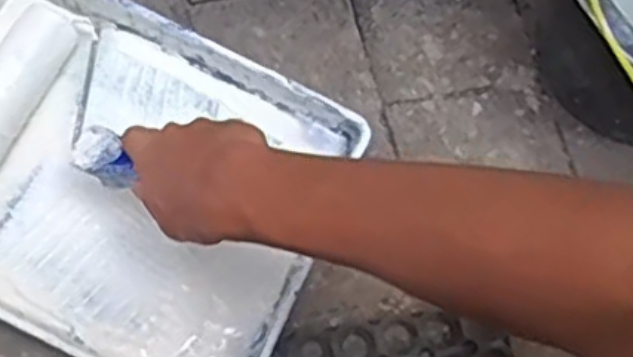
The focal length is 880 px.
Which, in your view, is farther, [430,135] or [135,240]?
[430,135]

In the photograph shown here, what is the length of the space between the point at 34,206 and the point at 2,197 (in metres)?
0.03

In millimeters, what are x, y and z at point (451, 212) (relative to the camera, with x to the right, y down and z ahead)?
(56, 14, 380)

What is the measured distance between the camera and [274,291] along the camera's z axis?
2.344ft

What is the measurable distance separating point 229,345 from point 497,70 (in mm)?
353

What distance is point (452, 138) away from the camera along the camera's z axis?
2.645 ft

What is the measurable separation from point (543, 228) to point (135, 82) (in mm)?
480

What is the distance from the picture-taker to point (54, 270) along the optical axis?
0.70 meters

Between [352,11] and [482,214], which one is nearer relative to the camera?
[482,214]

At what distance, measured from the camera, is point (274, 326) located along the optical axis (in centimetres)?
69.8

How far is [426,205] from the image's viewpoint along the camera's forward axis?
15.37 inches

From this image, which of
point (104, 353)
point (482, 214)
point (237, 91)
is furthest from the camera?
point (237, 91)

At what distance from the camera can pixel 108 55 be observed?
752 millimetres

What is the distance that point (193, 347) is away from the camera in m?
0.69

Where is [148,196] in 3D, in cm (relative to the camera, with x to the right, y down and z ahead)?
(-10.9, 1.2, 56.8)

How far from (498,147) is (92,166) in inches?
14.69

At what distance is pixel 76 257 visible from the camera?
2.306 ft

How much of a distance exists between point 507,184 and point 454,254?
0.04 metres

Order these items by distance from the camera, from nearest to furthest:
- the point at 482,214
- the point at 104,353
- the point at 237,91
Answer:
the point at 482,214
the point at 104,353
the point at 237,91

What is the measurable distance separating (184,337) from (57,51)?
0.27 metres

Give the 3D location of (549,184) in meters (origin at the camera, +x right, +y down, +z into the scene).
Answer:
(0.092, 0.002, 0.369)

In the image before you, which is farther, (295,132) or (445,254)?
(295,132)

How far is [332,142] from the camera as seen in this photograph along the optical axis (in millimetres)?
766
